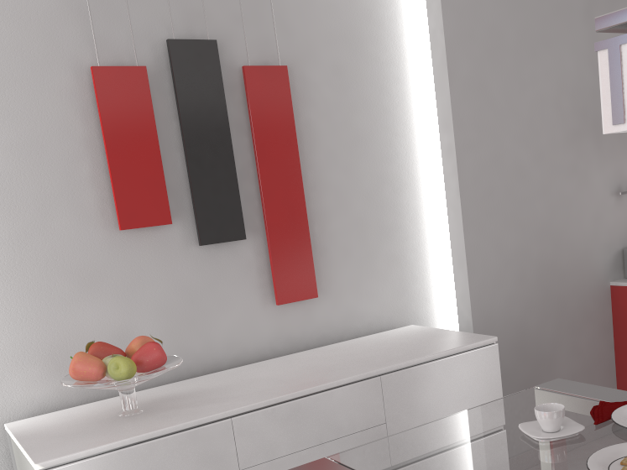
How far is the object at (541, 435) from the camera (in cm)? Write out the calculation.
Edge pixels: (523, 432), (583, 425)
Actual size ≈ 12.7 cm
Size in the image = √((583 − 523)² + (432 − 425)²) = 60 px
Focal length ≈ 740 px
Depth = focal length × actual size / size in the image = 740 × 12.7 / 60 = 156.6 cm
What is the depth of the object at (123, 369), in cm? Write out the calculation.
Edge pixels: (107, 367), (136, 367)
Actual size ≈ 9.6 cm
Size in the image = 136 − 107 = 29 px
Depth = focal length × actual size / size in the image = 740 × 9.6 / 29 = 245.0 cm
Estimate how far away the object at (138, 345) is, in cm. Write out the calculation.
Edge pixels: (126, 356), (152, 338)
Actual size ≈ 11.4 cm
Size in the image = √((152 − 126)² + (356 − 338)²) = 32 px
Depth = focal length × actual size / size in the image = 740 × 11.4 / 32 = 263.6 cm
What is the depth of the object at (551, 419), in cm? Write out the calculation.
Edge pixels: (534, 411), (564, 411)
Actual size ≈ 6.4 cm
Size in the image = 564 − 534 = 30 px
Depth = focal length × actual size / size in the image = 740 × 6.4 / 30 = 157.9 cm
